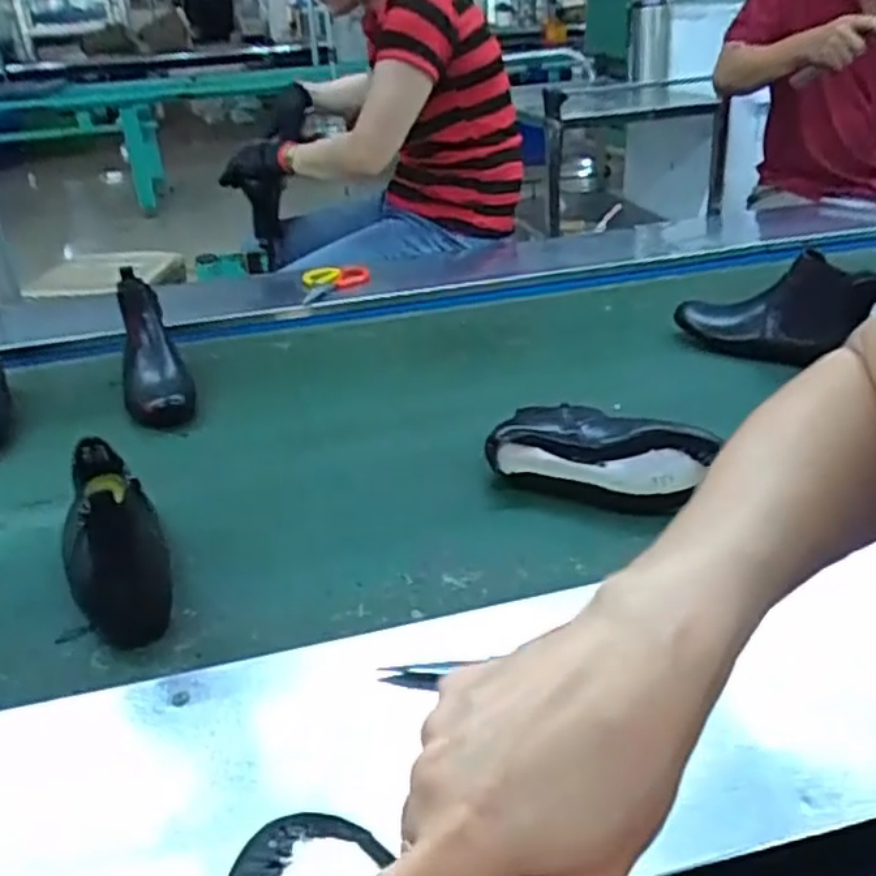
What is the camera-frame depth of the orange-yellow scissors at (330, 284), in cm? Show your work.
Edges: (303, 299), (370, 277)
Real size parallel to the image plane ≈ 12.0 cm
Size in the image = √((370 − 303)² + (299 − 277)²) = 71 px
Focal length ≈ 800 px
Distance from the camera = focal length × real size / size in the image = 800 × 12.0 / 71 = 135.2 cm
